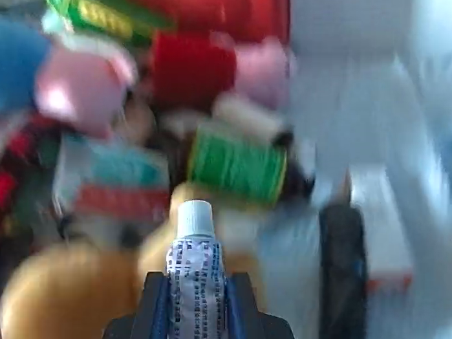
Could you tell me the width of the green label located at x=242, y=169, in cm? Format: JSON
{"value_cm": 4.8}
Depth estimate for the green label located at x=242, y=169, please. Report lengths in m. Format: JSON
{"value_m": 0.355}
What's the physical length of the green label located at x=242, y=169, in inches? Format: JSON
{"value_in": 3.4}
